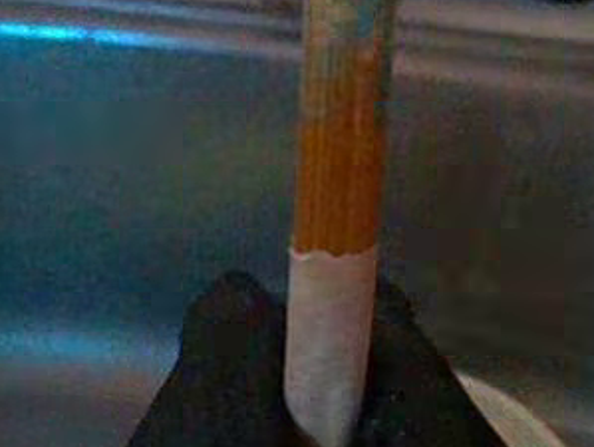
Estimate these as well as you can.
1. Guess how far the thin stick at <348, 82> is from the lens. Use centimetres.
approx. 6.7 cm
2. Guess how far point <340, 94> is from the lens. Use centimetres.
approx. 6.7 cm
3. Guess how far point <509, 247> is from the lens. Use centimetres.
approx. 35.3 cm
4. Guess how far point <205, 70> is from the lens. Use centimetres.
approx. 32.4 cm
5. Guess how far point <320, 338> is from the lens. Use centimetres.
approx. 6.8 cm
6. Guess how far point <283, 24> is from the lens. Use centimetres.
approx. 33.6 cm
7. The thin stick at <348, 82> is how far from point <320, 338>? Use centimetres.
approx. 2.2 cm
